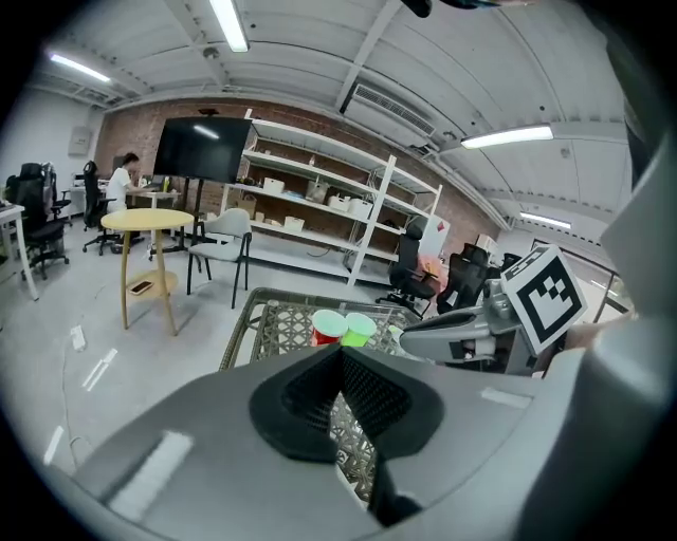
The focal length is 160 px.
**Question:** Guess how far pixel 460,174 is from the lens.
1. 2.8 m
2. 13.5 m
3. 6.2 m
**Answer:** 1

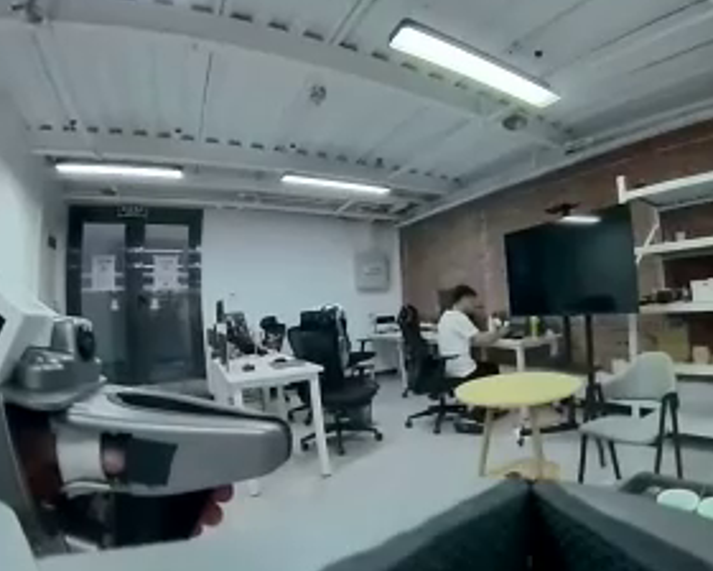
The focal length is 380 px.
**Question:** Guess how far pixel 693,271 is from the lens.
1. 0.4 m
2. 1.2 m
3. 0.7 m
4. 2.1 m
**Answer:** 4

